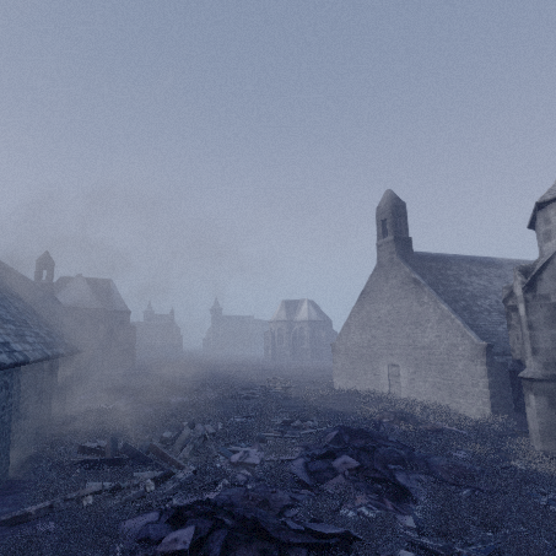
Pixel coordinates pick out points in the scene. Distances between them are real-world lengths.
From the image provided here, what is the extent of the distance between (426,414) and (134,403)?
1440cm

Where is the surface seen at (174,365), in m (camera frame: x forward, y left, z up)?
(59.28, 16.04, -13.33)

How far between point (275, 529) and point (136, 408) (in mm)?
15720

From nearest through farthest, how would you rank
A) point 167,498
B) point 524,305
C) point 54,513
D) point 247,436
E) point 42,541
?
point 42,541
point 54,513
point 167,498
point 524,305
point 247,436

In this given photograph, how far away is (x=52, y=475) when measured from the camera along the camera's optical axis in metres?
8.70

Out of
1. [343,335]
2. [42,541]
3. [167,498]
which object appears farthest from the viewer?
[343,335]

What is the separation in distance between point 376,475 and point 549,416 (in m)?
5.95

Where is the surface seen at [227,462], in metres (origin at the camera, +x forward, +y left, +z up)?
(10.75, 1.42, -4.99)

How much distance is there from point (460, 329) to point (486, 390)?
9.44 ft

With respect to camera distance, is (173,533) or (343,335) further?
(343,335)

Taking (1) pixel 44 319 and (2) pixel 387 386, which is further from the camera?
(2) pixel 387 386

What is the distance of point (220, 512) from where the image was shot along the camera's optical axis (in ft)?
20.8

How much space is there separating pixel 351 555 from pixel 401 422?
9341 mm

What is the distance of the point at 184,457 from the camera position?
10.3 meters

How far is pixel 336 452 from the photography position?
32.5 ft

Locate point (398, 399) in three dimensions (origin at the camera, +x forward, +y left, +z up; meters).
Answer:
(22.23, -6.33, -6.53)

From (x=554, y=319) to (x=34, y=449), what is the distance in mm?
16145

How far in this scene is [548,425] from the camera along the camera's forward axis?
11862 mm

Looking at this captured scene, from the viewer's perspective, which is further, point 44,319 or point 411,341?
point 411,341

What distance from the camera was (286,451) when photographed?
35.7 ft

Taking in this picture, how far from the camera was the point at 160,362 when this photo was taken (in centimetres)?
6643

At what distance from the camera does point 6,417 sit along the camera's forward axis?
344 inches

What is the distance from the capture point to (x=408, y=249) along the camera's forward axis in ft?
83.1
